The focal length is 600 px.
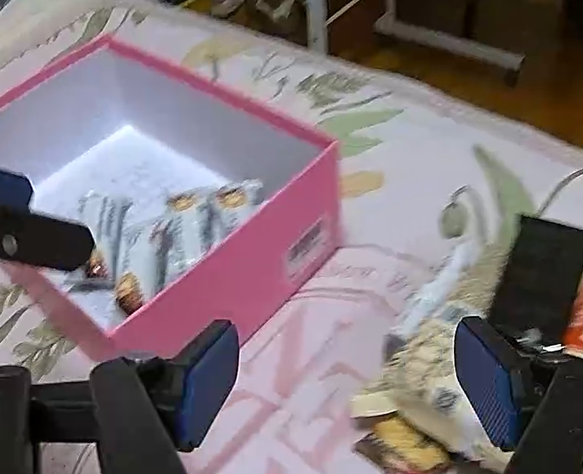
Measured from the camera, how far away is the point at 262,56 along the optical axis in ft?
2.296

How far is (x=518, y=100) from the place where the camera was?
1.305 meters

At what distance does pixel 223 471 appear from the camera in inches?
14.66

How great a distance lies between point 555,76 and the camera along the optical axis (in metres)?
1.361

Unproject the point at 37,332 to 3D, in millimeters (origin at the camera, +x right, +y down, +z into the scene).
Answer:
(-207, 79, 462)

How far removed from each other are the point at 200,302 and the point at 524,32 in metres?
1.444

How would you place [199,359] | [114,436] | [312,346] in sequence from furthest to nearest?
[312,346] > [199,359] > [114,436]

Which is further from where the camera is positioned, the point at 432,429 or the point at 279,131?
the point at 279,131

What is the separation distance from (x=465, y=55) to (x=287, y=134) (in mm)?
1128

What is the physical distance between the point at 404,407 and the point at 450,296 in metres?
0.086

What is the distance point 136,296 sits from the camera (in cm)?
44.1

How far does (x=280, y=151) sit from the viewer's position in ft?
1.529

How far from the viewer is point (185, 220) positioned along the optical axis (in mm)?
487

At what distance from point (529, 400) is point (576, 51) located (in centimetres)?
159.2

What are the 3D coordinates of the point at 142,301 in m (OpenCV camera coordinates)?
(-0.110, 0.048, 0.440)

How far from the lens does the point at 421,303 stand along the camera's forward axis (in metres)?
0.405

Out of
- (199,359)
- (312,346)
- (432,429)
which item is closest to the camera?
(199,359)

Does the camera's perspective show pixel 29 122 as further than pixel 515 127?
No

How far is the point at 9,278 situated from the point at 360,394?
0.325 metres

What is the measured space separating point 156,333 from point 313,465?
0.129 m

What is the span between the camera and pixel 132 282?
0.449 metres

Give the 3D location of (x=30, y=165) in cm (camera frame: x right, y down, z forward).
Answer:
(-25.4, -6.6, 55.2)

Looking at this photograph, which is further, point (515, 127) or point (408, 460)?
point (515, 127)
